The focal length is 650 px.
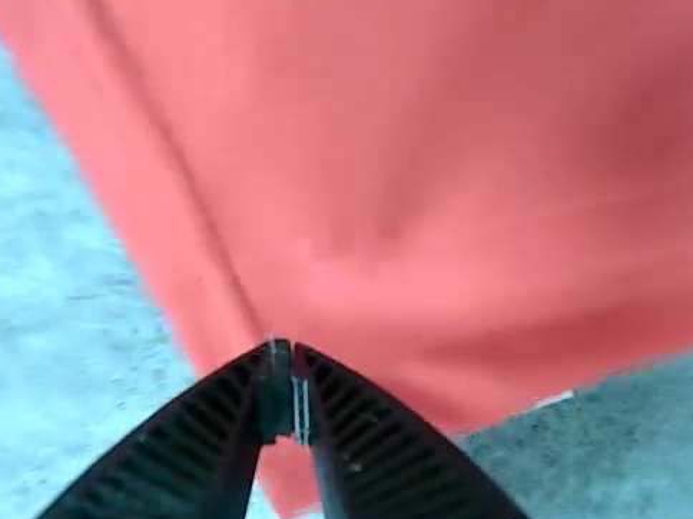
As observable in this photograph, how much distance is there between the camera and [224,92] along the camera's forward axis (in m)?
0.143

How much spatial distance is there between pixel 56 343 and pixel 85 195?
4.7cm

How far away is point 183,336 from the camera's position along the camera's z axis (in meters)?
0.168

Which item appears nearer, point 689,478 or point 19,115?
point 19,115

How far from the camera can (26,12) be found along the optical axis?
0.132 meters

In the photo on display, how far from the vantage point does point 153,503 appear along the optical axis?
8.6cm

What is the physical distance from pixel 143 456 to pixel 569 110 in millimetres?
112

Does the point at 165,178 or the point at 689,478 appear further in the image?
the point at 689,478

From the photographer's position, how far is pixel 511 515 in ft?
0.281

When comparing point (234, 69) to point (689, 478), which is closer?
point (234, 69)

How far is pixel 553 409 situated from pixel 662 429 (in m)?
0.031

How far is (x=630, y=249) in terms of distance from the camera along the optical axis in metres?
0.158

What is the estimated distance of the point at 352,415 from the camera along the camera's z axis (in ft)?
0.349

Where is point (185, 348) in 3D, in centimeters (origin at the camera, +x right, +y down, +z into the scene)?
(-4.3, 2.4, 17.1)

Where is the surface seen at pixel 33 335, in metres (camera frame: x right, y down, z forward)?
(-0.084, 0.020, 0.172)

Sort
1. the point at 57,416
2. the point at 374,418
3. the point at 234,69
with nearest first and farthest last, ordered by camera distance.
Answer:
the point at 374,418
the point at 234,69
the point at 57,416

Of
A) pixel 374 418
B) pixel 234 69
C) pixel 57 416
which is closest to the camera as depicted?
pixel 374 418

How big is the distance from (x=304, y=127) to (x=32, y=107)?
6.1 centimetres

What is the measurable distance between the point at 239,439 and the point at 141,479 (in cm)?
1.8

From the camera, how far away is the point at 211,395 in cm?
11.1

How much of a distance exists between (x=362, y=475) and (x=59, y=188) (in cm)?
10.3

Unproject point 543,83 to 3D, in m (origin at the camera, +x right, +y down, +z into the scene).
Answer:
(0.043, -0.038, 0.144)

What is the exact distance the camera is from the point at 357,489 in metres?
0.090
